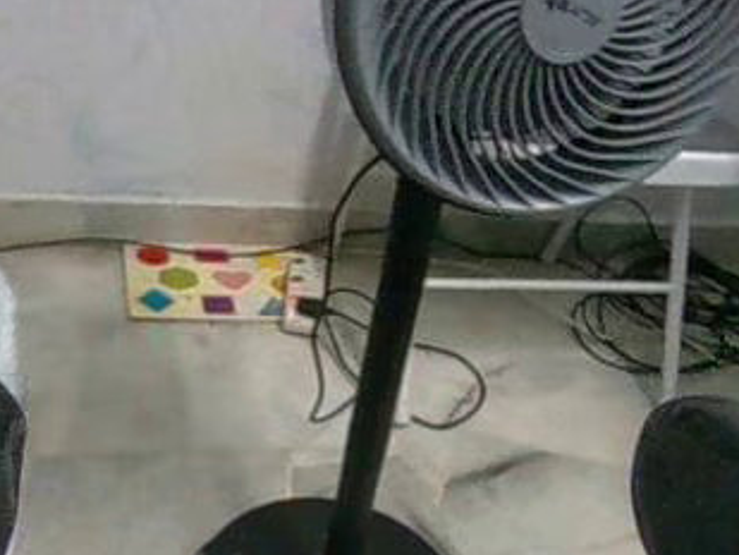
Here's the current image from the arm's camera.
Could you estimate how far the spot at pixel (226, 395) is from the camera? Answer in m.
1.241 metres or so.
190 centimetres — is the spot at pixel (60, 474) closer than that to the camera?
Yep.
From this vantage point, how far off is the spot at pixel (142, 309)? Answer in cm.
Around 134.7 centimetres.
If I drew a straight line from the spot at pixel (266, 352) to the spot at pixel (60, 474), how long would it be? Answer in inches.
I'd say 13.9 inches.
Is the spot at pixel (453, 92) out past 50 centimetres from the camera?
Yep.
